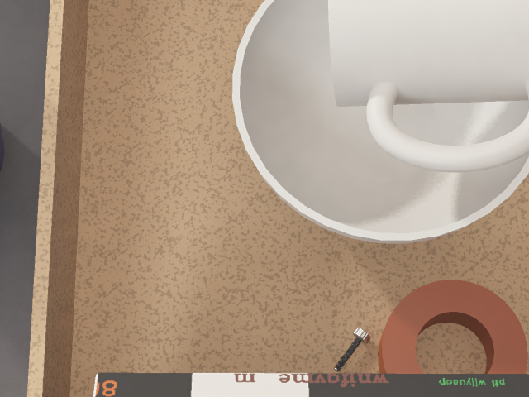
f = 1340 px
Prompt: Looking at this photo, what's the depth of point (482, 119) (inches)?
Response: 22.9

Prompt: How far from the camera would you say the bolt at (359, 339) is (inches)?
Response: 21.9

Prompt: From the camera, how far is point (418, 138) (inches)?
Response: 23.1

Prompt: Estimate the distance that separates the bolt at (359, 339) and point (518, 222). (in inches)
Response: 3.5

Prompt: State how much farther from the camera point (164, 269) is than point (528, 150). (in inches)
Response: 3.2

